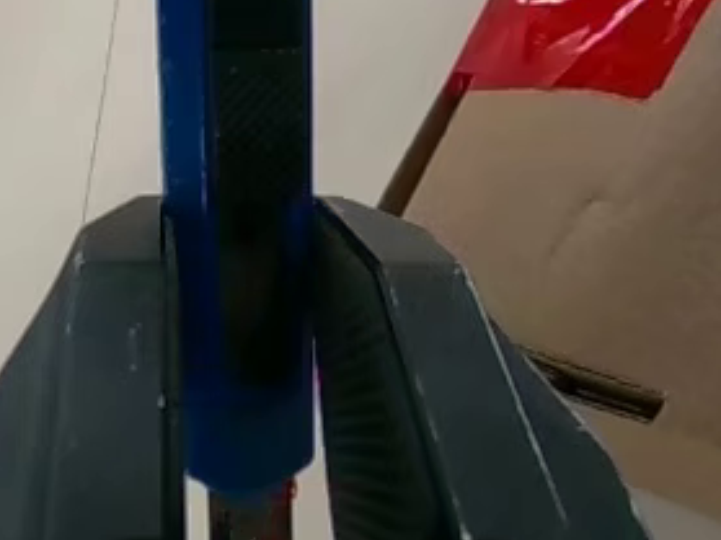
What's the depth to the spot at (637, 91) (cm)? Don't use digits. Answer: Eighteen centimetres
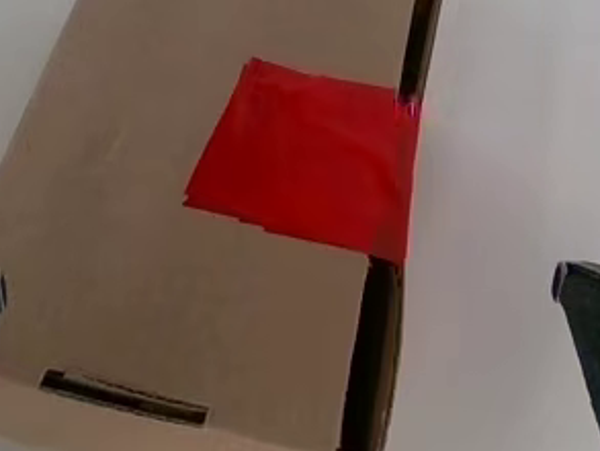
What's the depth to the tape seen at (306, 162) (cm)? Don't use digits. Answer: Seventeen centimetres
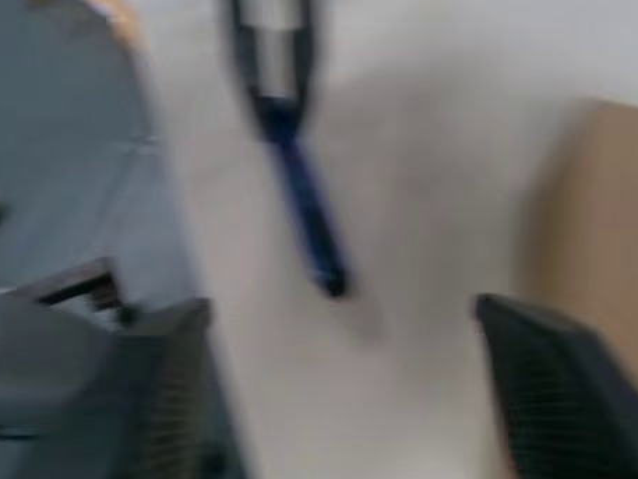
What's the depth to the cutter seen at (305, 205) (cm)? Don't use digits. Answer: Twenty-two centimetres
